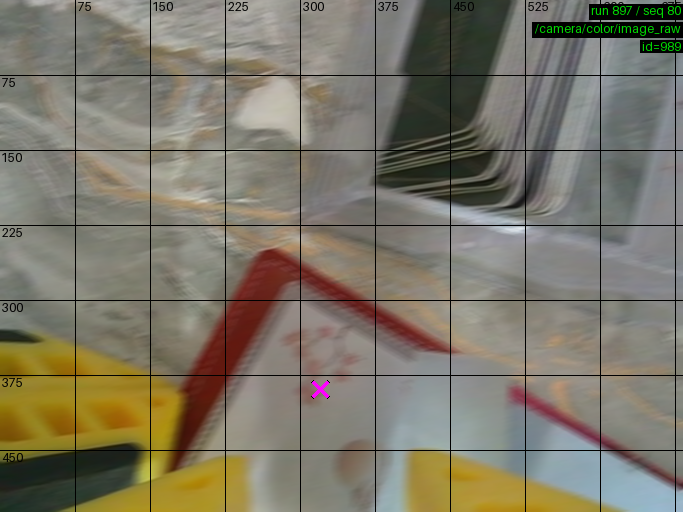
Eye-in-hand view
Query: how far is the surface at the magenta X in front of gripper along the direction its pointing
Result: 4.1cm
